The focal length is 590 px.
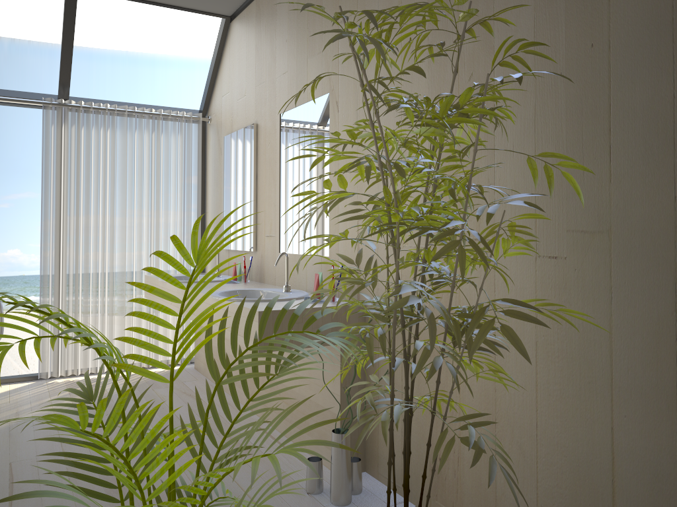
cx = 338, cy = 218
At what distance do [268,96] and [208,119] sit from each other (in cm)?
127

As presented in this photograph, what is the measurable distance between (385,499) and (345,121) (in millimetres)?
1728

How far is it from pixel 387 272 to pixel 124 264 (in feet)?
11.2

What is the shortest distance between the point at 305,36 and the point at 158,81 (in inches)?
478

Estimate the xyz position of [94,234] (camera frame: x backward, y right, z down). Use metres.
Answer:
(-4.49, -1.87, 0.12)

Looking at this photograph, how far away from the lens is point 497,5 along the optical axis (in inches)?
79.1

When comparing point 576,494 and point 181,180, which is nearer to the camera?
point 576,494

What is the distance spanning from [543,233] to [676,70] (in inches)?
23.2

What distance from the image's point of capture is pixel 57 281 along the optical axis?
4342 millimetres

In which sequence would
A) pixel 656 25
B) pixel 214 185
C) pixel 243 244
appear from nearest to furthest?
pixel 656 25 < pixel 243 244 < pixel 214 185

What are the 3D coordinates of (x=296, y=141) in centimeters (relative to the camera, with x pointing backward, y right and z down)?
(-343, -25, -45)

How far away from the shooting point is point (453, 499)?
7.13 ft

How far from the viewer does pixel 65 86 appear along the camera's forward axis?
441cm

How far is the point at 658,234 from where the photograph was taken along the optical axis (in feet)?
4.91

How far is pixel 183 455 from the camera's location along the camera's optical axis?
2896 millimetres

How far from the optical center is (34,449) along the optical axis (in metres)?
2.97

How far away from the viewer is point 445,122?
3.83 ft

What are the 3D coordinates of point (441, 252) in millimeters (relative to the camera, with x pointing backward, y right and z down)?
(-1199, 211, 70)

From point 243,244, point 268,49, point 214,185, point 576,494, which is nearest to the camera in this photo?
point 576,494

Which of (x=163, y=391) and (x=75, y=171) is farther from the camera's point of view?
(x=75, y=171)

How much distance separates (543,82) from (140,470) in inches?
94.5

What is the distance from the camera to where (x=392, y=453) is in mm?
1549

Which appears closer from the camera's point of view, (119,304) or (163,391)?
(163,391)
